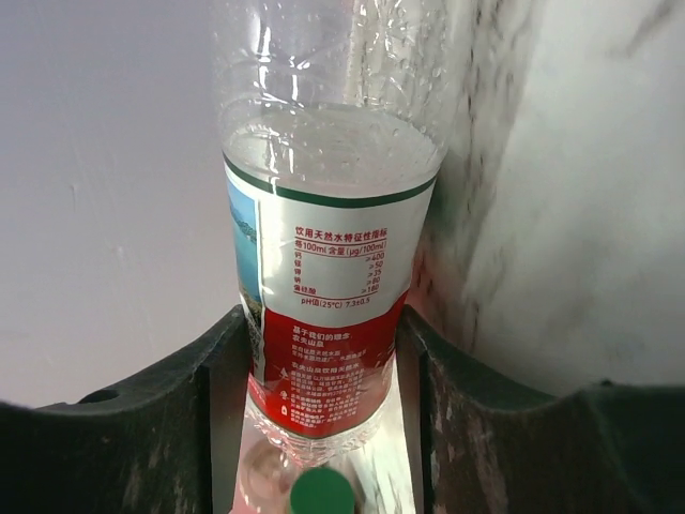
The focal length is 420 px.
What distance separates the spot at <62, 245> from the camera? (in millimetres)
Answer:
Approx. 190 millimetres.
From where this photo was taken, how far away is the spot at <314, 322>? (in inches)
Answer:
Approx. 4 inches.
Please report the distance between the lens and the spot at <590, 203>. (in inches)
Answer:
Approx. 3 inches.
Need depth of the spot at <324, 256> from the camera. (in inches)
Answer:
Approx. 4 inches.
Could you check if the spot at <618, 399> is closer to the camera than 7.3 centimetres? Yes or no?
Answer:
Yes.
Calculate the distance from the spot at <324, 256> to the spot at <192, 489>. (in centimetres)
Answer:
Approx. 6 centimetres.
